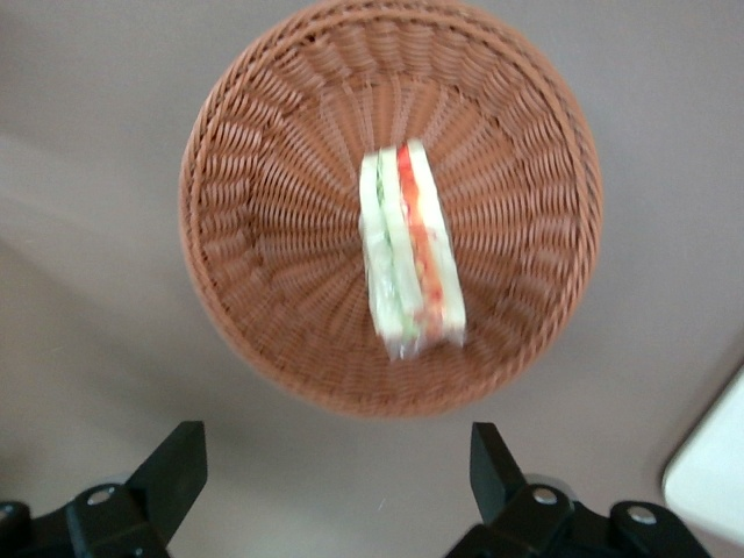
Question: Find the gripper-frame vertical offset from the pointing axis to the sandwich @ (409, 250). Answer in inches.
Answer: 2.1 inches up

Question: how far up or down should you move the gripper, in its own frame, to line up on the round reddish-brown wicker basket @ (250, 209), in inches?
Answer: 3.1 inches up

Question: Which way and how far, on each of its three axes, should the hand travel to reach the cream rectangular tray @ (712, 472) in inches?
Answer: 11.9 inches to the right / 5.7 inches down / 7.8 inches forward

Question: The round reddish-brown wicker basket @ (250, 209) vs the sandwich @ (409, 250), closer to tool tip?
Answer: the sandwich

